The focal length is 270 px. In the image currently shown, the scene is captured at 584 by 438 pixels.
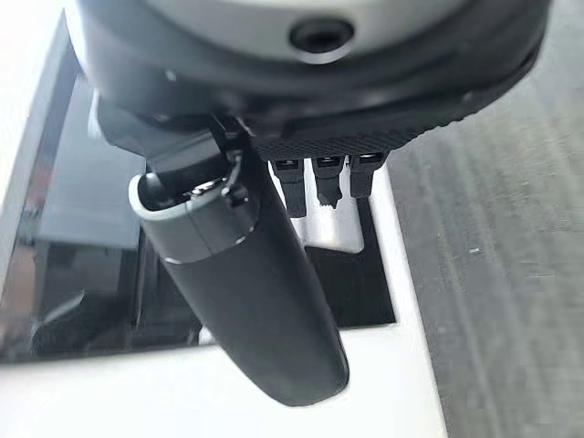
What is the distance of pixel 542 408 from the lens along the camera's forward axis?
0.44 meters

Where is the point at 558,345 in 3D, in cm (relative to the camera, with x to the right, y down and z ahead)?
(43.1, 18.7, 44.1)

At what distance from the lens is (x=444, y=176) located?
62.4 cm

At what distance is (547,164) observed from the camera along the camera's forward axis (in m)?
0.49

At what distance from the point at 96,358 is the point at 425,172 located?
0.69 m

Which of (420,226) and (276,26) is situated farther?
(420,226)

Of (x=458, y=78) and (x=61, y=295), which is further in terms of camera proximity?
(x=61, y=295)

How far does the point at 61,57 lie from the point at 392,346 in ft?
2.09

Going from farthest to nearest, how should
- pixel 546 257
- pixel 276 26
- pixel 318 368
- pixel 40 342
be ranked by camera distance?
pixel 546 257, pixel 40 342, pixel 318 368, pixel 276 26

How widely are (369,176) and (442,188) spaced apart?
23.08 inches

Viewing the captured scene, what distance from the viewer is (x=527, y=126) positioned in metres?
0.52

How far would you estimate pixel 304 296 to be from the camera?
72 mm

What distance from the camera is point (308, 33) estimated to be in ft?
0.13

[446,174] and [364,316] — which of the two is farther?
[446,174]

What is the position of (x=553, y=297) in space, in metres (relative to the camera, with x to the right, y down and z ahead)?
(0.435, 0.113, 0.456)

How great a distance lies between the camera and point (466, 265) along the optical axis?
56.2 centimetres

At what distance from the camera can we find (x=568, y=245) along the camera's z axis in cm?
45.4

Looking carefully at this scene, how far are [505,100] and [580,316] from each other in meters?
0.42

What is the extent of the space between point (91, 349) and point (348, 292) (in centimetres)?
35.7

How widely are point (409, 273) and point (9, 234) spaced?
26.33 inches

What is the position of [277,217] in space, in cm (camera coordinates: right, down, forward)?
(-0.3, -0.3, 6.3)

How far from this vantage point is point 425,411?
1.723 feet

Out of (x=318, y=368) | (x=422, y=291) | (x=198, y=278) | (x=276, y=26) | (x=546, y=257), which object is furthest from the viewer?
(x=422, y=291)
